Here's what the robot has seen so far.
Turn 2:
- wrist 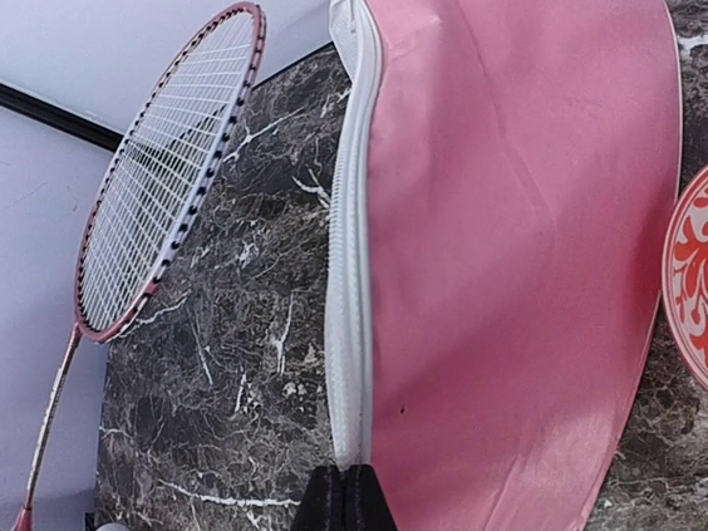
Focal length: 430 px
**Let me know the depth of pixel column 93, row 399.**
About 0.653 m

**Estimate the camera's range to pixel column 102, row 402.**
About 0.668 m

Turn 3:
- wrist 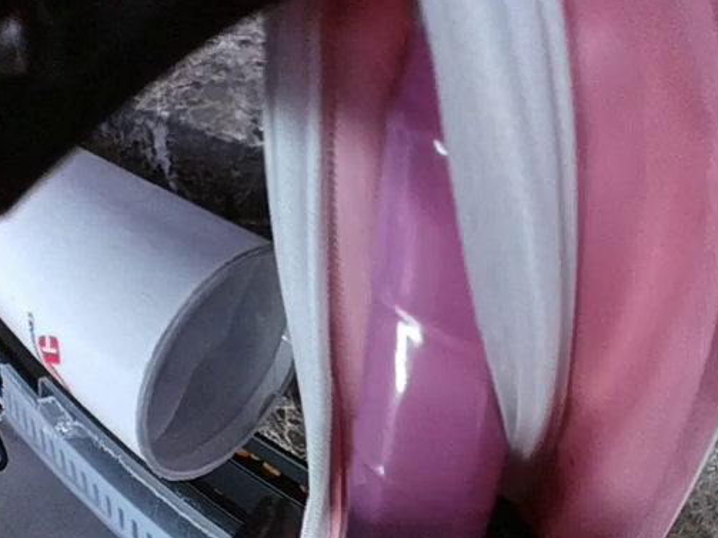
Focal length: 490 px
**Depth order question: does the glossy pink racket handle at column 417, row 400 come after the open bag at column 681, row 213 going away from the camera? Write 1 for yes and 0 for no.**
0

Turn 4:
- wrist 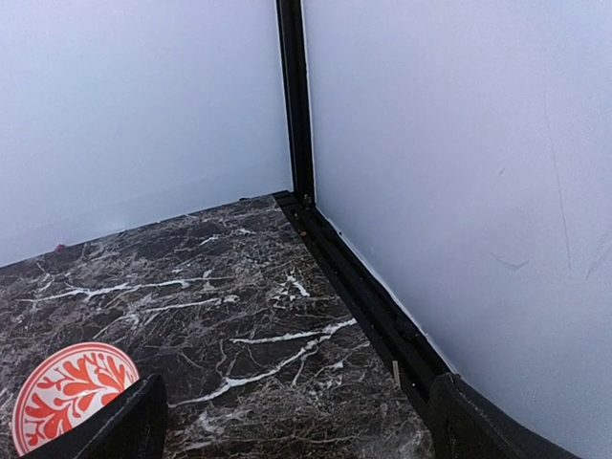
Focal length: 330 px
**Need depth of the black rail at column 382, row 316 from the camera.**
About 0.318 m

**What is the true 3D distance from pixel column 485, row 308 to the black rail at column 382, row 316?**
About 0.113 m

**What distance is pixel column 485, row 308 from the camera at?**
About 0.228 m

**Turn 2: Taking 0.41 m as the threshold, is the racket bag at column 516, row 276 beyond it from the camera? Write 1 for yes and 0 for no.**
0

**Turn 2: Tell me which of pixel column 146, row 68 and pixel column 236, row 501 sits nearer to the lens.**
Pixel column 236, row 501

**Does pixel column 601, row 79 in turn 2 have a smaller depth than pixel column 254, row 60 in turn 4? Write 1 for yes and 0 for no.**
1

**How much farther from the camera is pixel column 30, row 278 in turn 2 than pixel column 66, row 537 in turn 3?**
0.344 m

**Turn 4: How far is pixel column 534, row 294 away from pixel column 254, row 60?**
About 0.469 m

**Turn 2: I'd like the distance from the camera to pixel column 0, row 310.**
About 0.554 m

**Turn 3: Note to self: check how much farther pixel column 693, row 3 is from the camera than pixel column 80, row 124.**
About 0.036 m

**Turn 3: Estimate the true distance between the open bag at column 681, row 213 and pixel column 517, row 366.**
About 0.060 m

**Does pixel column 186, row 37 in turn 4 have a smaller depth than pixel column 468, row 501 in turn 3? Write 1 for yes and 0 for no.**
0

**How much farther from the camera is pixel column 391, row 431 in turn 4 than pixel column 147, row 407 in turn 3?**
0.109 m

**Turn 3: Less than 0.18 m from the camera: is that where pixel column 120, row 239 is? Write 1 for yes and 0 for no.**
1

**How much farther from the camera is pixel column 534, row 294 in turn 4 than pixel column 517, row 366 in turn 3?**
0.113 m

